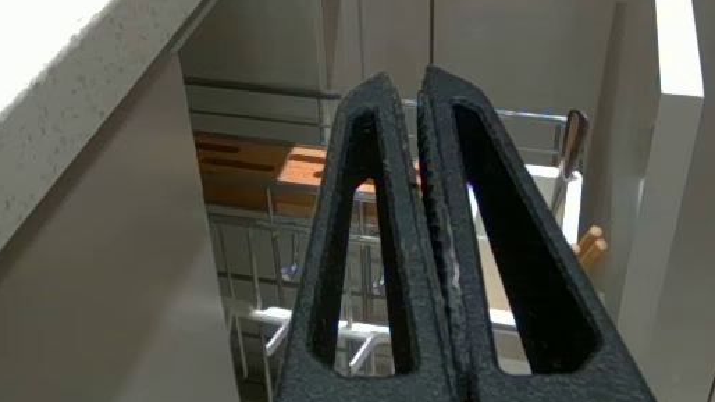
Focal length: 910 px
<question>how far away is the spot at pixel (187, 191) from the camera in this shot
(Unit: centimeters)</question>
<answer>48 centimeters</answer>
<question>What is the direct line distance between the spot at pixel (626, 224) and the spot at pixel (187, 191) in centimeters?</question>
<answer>23 centimeters</answer>
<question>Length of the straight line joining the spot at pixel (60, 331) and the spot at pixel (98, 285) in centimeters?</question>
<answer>3 centimeters</answer>
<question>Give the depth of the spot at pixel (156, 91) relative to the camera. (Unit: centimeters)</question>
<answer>42 centimeters</answer>
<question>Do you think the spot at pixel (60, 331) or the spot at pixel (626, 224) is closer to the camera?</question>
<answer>the spot at pixel (60, 331)</answer>
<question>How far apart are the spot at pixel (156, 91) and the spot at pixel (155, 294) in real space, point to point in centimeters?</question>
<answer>10 centimeters</answer>
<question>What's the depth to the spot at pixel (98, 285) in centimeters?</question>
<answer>38 centimeters</answer>
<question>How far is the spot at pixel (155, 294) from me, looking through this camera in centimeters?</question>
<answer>45 centimeters</answer>
